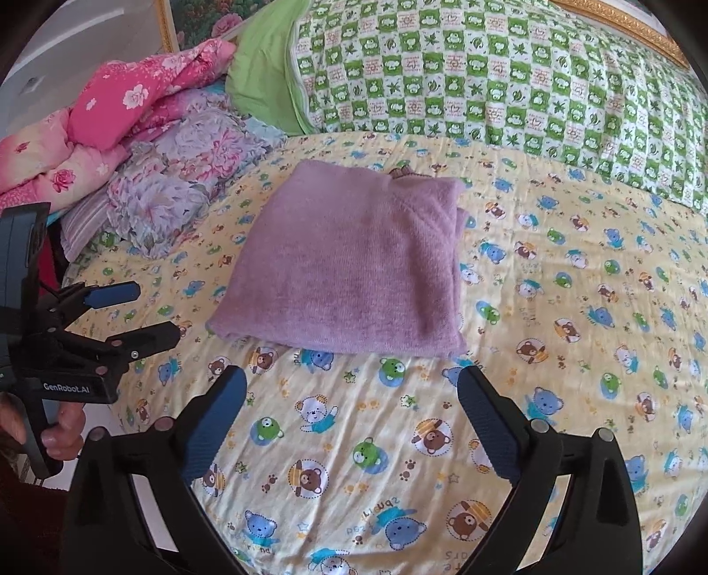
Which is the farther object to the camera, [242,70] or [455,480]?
[242,70]

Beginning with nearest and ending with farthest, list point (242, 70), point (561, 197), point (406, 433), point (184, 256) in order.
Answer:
1. point (406, 433)
2. point (561, 197)
3. point (184, 256)
4. point (242, 70)

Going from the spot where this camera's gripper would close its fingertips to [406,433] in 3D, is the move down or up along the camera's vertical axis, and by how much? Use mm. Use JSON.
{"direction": "down", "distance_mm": 71}

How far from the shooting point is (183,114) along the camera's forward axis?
0.504 meters

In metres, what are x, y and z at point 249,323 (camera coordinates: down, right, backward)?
(0.027, -0.089, -0.229)

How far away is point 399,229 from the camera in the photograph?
0.229 metres

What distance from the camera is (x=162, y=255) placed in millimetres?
430

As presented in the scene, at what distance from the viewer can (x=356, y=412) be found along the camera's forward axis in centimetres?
20.4

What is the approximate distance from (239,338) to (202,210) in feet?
1.275

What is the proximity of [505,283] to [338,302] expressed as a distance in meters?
0.194

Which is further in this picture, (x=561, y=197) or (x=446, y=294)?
(x=561, y=197)

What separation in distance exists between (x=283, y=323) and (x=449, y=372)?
147 mm

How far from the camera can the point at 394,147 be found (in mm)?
472

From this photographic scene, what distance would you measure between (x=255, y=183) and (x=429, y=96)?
1.293 feet

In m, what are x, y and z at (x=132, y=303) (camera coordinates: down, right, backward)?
(0.018, -0.358, -0.343)

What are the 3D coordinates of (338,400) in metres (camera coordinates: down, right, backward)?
(0.089, -0.010, -0.213)

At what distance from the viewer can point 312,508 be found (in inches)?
5.94

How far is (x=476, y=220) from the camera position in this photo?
1.100 ft

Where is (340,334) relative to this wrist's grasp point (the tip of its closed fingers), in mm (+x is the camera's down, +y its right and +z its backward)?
(-5, -9, -80)

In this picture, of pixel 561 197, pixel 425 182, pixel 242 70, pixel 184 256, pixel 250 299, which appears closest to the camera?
pixel 250 299

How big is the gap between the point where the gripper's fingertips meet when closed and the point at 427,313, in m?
0.085

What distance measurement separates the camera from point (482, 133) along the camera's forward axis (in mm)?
417

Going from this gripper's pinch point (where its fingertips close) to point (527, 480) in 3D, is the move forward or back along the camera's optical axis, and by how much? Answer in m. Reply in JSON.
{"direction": "back", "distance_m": 0.084}

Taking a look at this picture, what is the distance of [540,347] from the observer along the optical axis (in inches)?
8.09

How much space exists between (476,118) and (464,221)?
26.5cm

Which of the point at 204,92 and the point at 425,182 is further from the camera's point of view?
the point at 204,92

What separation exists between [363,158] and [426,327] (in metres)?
0.392
